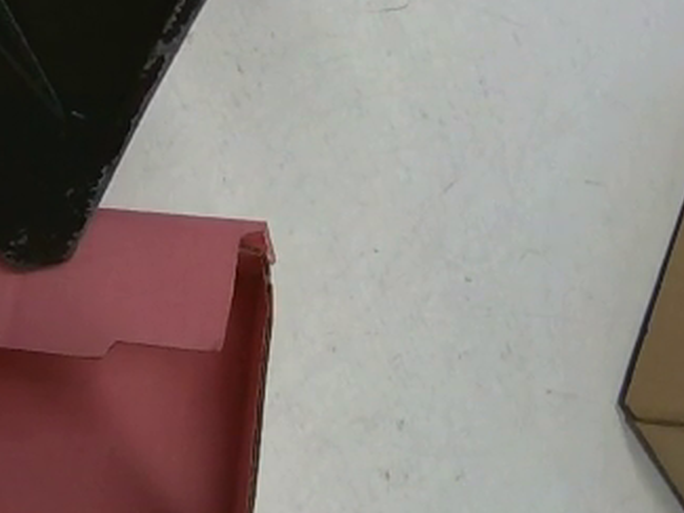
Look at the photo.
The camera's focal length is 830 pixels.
From the viewpoint of this photo, pixel column 518, row 484 is 13.1 in away.
As the crow flies, pixel column 392, row 131 to pixel column 682, row 160 is 9.3 in.
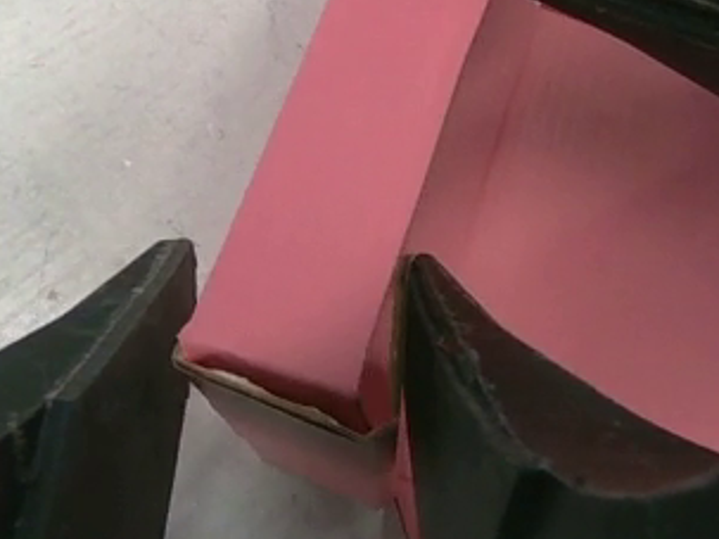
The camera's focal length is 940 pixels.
From the viewpoint of this photo, pixel column 217, row 100 is 7.8 in away.
As the crow flies, pixel column 217, row 100 to pixel column 563, row 117 is 3.1 in.
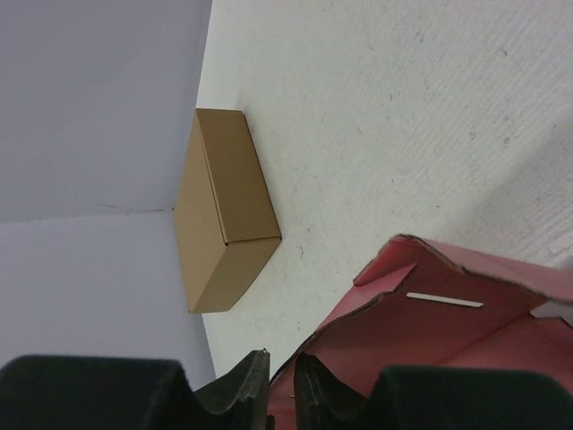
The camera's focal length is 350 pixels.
From the viewpoint of this photo, pixel column 310, row 139 is 11.8 in away.
As the crow flies, pixel column 310, row 139 to pixel column 16, row 135 is 20.9 in.
